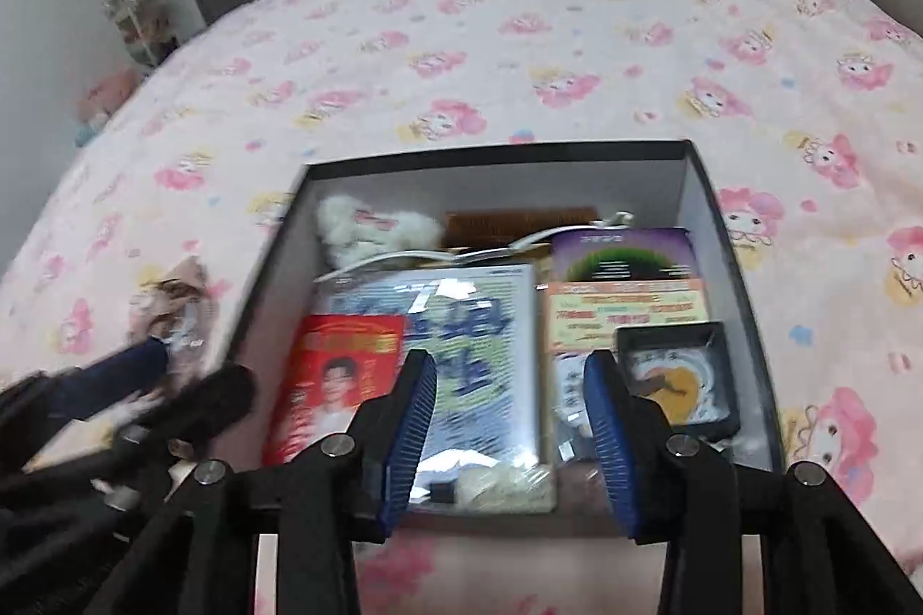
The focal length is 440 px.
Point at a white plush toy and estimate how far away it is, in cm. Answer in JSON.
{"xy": [356, 232], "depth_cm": 32.8}
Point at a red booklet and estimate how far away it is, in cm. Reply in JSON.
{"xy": [344, 359], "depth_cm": 28.3}
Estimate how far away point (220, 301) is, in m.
0.369
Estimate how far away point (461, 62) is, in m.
0.597
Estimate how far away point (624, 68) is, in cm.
54.1
